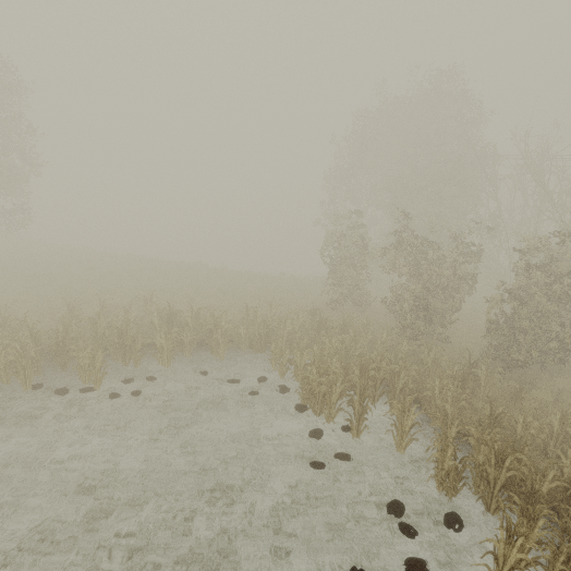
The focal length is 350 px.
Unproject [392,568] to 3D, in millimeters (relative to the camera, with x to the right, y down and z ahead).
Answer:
(2069, 5433, 6408)

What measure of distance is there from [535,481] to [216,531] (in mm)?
6745

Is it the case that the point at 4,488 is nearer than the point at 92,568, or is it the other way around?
the point at 92,568

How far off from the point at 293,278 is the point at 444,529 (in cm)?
2139

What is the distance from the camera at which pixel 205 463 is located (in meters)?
8.83

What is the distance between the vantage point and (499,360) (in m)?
14.5

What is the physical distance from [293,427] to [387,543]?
4046 mm

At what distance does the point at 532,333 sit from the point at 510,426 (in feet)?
18.0

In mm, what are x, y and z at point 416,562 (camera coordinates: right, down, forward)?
(2454, 5172, 6192)

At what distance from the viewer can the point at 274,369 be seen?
44.8 feet

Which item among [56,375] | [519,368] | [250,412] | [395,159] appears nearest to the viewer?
[250,412]

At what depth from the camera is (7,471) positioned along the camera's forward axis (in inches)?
327

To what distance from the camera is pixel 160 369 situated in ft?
43.2

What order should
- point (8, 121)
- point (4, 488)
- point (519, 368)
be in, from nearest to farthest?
point (4, 488), point (519, 368), point (8, 121)

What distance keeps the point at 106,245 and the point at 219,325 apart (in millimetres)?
33109

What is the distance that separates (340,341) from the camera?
1468 cm

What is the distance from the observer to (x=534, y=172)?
55.5ft

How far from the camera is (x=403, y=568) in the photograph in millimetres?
6412

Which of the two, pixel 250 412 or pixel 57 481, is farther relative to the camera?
pixel 250 412

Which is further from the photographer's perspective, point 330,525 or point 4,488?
point 4,488

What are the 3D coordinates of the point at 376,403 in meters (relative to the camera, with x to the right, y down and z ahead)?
(3.10, 4.01, 11.51)
